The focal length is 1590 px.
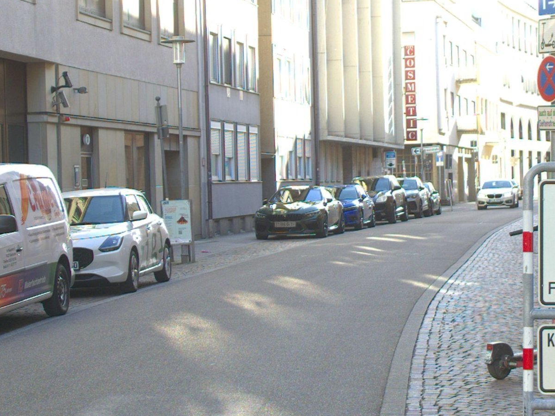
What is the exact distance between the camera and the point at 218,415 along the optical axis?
10411 millimetres

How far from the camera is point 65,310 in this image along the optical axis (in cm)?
1847

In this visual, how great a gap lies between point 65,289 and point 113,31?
16.5 metres

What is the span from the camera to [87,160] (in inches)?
1262

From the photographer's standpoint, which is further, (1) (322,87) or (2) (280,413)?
(1) (322,87)

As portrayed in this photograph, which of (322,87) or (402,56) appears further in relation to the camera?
(402,56)

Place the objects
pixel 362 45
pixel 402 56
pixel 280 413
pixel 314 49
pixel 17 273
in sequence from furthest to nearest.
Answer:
pixel 402 56
pixel 362 45
pixel 314 49
pixel 17 273
pixel 280 413

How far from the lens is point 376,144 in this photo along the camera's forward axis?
233ft

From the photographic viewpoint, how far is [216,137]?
4209cm

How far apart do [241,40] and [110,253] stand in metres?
24.7

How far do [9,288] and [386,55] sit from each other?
57718 millimetres

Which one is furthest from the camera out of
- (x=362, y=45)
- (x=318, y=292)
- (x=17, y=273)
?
(x=362, y=45)

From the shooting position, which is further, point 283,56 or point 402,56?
point 402,56

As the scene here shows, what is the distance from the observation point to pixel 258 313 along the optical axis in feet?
58.1

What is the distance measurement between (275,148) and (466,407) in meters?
40.9

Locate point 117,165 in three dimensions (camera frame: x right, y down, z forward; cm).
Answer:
(-341, -89, 3394)

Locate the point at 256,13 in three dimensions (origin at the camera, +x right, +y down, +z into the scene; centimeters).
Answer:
(-62, -574, 4720)

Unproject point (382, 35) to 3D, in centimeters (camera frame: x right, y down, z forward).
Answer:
(459, -744, 6930)

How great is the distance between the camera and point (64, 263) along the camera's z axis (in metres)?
18.3

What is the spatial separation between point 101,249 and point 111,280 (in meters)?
0.50

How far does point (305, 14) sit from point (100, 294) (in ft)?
111

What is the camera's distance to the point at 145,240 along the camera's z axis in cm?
2221

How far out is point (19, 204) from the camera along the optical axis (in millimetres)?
16982
